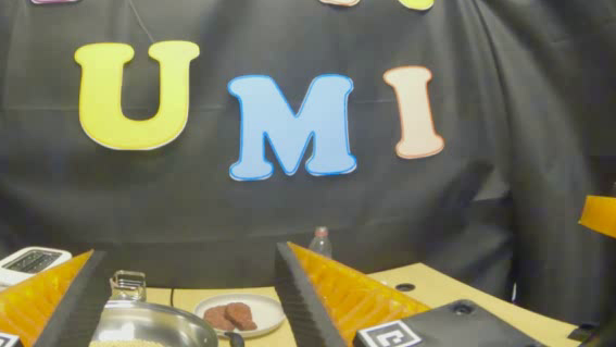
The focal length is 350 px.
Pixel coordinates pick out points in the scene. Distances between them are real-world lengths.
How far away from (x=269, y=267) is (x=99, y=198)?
0.537m

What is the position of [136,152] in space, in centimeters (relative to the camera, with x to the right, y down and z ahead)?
(-45.5, -5.3, 84.7)

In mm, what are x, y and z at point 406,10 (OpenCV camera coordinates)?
(418, -638, 1144)

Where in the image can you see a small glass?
[127, 284]

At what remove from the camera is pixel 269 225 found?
995 mm

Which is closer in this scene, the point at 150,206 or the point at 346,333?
the point at 346,333

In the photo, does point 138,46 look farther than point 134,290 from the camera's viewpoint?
Yes

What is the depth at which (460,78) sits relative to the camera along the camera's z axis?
1.189 m

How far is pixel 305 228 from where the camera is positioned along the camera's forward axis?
3.367ft

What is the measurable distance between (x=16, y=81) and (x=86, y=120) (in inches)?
10.47

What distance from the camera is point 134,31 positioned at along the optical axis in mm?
815

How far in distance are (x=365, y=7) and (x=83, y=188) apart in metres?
1.123

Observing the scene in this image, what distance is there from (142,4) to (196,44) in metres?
0.221

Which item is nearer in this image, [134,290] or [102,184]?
[134,290]

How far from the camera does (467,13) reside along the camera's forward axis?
3.881 ft

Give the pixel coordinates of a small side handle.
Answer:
(235, 343)

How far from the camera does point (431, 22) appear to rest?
1171 mm

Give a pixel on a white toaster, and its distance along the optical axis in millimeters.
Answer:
(26, 267), 539 millimeters

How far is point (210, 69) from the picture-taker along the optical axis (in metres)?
0.907

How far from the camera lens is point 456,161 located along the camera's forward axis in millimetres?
1166
